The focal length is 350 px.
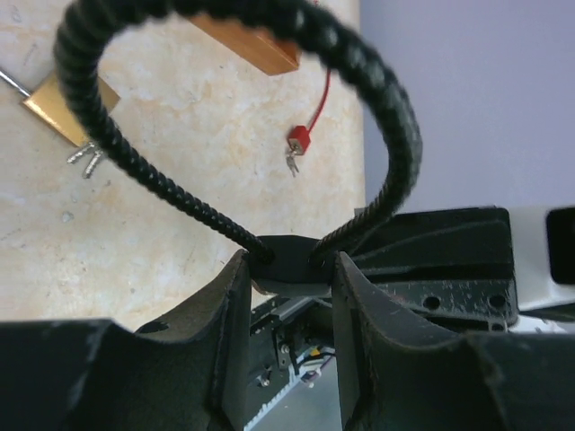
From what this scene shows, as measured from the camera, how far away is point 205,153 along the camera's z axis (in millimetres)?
387

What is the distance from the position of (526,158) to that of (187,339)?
720mm

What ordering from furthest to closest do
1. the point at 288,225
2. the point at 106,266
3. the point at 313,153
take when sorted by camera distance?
the point at 313,153, the point at 288,225, the point at 106,266

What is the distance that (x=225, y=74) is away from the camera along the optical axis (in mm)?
405

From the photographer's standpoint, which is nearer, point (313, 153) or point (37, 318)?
point (37, 318)

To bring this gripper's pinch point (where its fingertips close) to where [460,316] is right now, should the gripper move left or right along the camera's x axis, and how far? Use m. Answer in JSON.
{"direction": "right", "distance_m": 0.088}

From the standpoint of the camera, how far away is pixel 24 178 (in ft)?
0.821

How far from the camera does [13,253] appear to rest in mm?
247

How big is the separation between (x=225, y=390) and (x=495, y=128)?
70.8cm

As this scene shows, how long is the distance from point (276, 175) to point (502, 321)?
1.179ft

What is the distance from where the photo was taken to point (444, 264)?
18.7 centimetres

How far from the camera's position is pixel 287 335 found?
52.1cm

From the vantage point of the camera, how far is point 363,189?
2.462ft

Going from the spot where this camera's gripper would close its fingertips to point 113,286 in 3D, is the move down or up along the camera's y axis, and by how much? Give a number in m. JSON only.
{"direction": "down", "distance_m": 0.044}

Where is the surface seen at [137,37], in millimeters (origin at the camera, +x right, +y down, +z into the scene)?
(-140, -162, 315)

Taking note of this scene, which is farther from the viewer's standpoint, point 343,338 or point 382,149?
point 382,149

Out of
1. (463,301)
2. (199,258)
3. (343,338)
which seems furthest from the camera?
(199,258)

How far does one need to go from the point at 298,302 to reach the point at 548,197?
474mm

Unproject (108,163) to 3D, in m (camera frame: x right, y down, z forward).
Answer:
(-0.158, -0.045, 0.299)

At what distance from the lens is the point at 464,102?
2.159 feet

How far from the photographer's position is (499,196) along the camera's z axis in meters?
0.652

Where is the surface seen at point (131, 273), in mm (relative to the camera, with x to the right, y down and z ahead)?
(-148, 53, 322)

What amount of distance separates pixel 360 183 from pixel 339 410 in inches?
18.18

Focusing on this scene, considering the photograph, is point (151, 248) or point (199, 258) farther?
point (199, 258)

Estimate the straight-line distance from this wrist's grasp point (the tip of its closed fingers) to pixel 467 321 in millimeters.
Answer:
110

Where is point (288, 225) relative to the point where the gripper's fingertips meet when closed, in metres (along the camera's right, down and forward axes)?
(-0.006, -0.005, 0.378)

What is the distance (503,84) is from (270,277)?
2.197 feet
